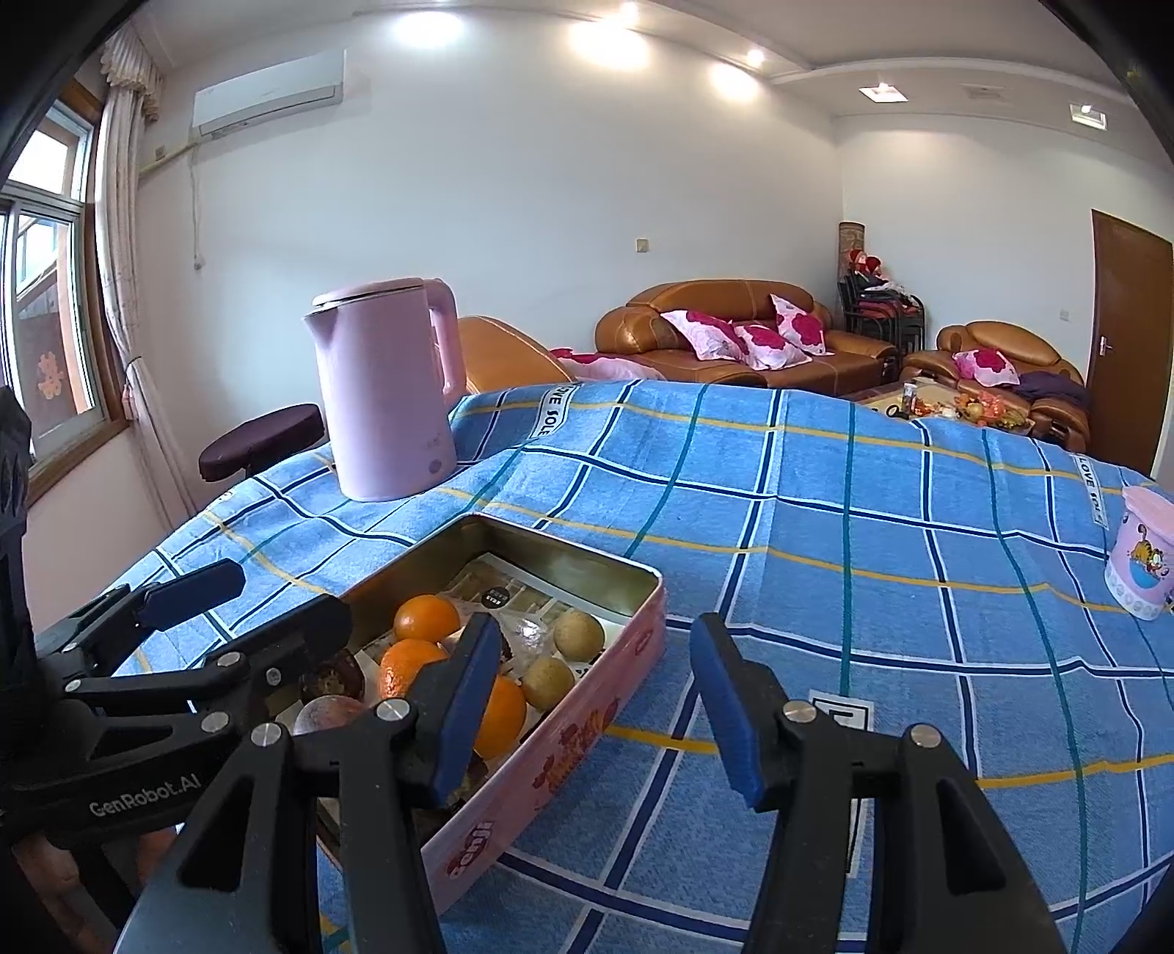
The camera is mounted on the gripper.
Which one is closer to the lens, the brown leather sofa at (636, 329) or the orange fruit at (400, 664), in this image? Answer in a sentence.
Of the orange fruit at (400, 664) and the brown leather sofa at (636, 329), the one nearer the lens is the orange fruit.
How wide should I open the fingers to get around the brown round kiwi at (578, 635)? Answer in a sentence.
The width of the brown round kiwi at (578, 635) is 2.6 centimeters.
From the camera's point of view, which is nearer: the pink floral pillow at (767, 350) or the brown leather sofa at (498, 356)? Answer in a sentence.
In the comparison between the pink floral pillow at (767, 350) and the brown leather sofa at (498, 356), the closer to the camera is the brown leather sofa.
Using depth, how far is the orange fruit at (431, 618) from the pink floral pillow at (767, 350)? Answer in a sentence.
The orange fruit at (431, 618) and the pink floral pillow at (767, 350) sit about 244.8 centimeters from each other.
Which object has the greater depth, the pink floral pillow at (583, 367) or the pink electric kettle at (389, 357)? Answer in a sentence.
Ranking the pink floral pillow at (583, 367) and the pink electric kettle at (389, 357) by depth, the farther comes out as the pink floral pillow.
